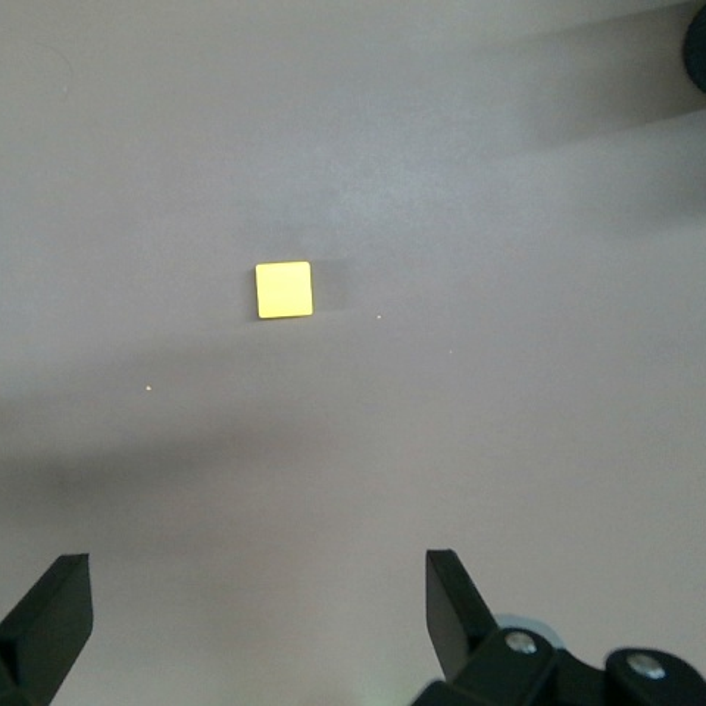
Q1. How far ahead of the fingertips is the yellow block, measured along the gripper's pointing direction (mm)? Just the number.
A1. 372

Q2. Does the hand's line of travel pass the yellow block at a distance of 35 millimeters or less? (yes/no)
A2. no

